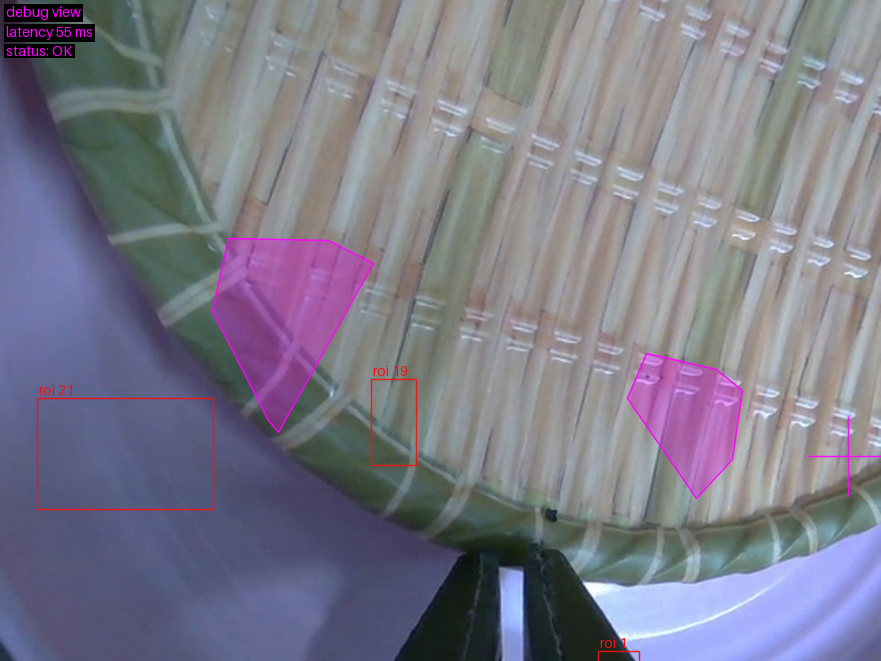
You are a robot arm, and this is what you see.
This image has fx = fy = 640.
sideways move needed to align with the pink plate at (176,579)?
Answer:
left by 0.043 m
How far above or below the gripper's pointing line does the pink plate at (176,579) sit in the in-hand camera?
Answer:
up by 0.011 m
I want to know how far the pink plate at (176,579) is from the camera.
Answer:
around 0.081 m
